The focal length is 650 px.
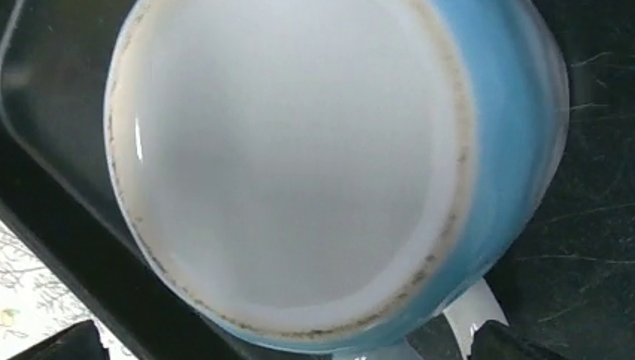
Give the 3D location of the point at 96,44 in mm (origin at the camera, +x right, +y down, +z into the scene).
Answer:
(-81, -49, 238)

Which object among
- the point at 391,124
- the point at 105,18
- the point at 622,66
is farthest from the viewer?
the point at 105,18

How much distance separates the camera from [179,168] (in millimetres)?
116

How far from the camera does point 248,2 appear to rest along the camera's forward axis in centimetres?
10.7

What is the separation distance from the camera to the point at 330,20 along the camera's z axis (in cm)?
10.2

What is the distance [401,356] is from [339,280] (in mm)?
90

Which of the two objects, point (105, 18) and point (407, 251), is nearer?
point (407, 251)

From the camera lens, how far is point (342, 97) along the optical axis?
104 mm

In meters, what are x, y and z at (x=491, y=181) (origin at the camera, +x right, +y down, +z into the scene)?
(0.027, 0.000, 0.101)

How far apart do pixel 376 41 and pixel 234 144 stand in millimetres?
29

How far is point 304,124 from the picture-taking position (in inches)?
4.19

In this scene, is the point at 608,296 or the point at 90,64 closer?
the point at 608,296

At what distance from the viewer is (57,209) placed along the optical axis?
0.801 ft

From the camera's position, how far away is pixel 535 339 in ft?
0.62

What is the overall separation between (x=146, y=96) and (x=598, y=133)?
0.390 feet

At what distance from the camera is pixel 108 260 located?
9.33 inches

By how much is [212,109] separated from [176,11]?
0.70 inches

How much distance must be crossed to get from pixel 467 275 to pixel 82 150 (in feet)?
0.60

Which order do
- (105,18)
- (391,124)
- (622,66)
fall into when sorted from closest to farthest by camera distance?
(391,124) → (622,66) → (105,18)

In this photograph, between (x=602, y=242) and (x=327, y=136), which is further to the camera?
(x=602, y=242)

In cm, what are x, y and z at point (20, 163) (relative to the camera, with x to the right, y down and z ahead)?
(-11.8, -0.6, 25.2)

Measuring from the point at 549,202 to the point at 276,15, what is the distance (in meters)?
0.11

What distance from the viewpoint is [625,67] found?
170 mm
